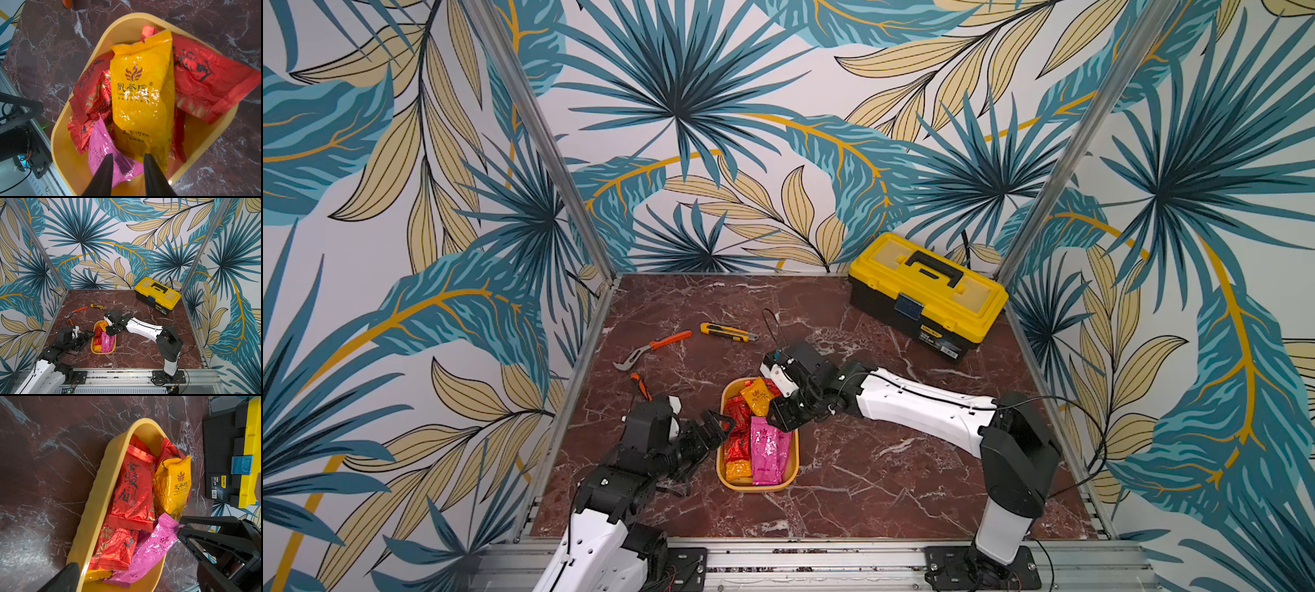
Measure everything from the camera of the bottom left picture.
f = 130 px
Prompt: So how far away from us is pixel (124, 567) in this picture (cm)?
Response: 15.6 cm

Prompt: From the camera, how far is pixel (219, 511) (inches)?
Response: 29.0 in

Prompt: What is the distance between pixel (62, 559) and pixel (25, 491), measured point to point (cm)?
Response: 9.1 cm

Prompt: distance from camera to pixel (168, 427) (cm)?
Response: 31.1 cm

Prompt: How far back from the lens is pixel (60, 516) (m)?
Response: 0.164 m

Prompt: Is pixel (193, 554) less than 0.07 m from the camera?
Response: No

